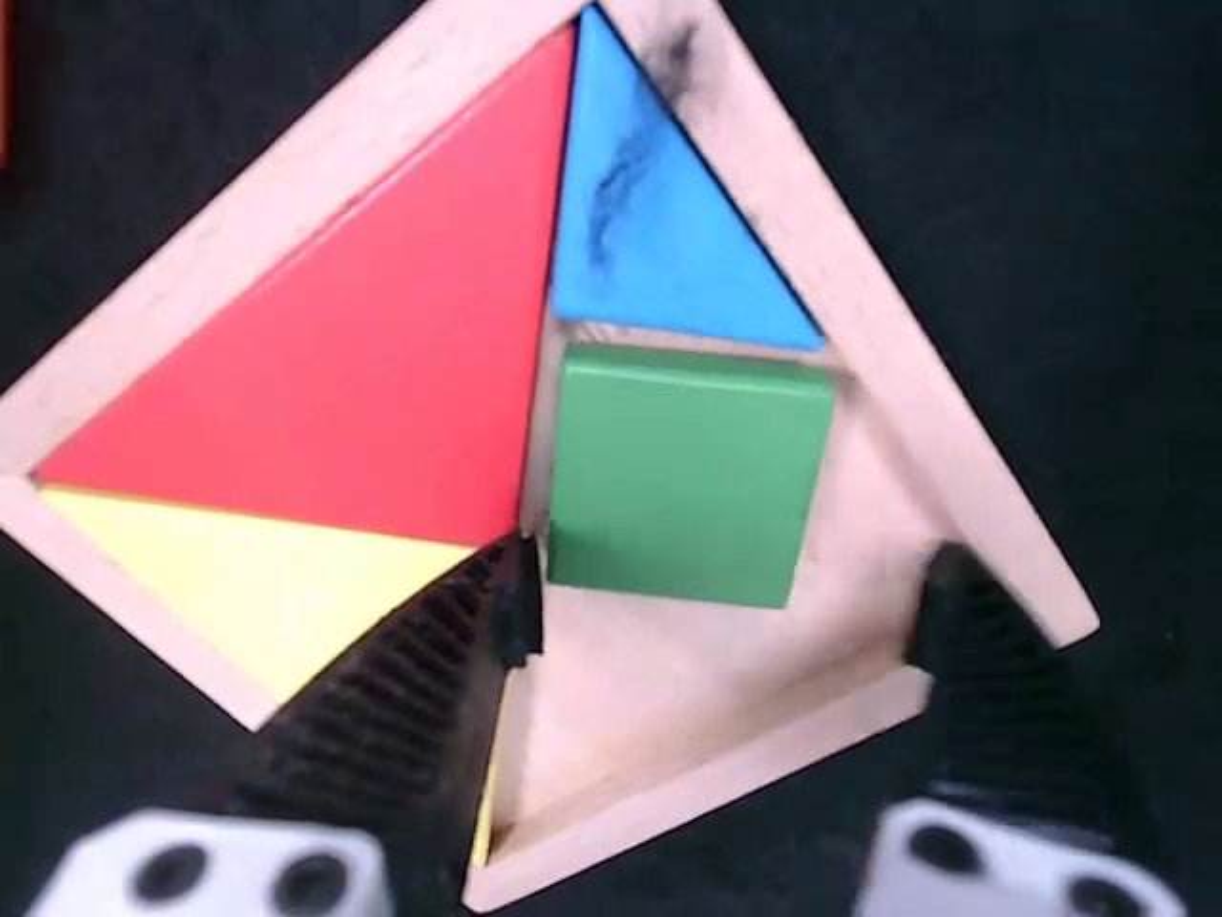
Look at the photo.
Q: Where would the green square be in the camera's coordinate system (x right, y down, z forward)? Give x, y, z in cm.
A: (1.2, 0.1, 11.5)
